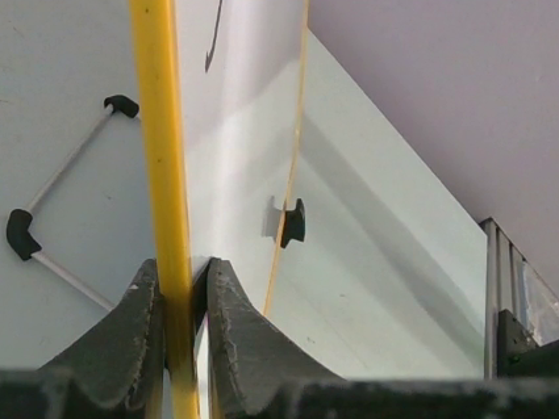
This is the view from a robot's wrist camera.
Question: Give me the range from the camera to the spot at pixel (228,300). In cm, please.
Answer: 11.0 centimeters.

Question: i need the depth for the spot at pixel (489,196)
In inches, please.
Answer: 33.3 inches.

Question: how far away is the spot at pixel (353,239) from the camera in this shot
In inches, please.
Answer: 20.6 inches.

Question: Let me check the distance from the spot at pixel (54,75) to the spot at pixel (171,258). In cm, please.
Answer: 28.2 centimeters.

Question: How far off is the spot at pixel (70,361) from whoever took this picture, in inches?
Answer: 3.1 inches.

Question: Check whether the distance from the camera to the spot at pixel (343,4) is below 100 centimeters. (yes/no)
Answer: Yes.

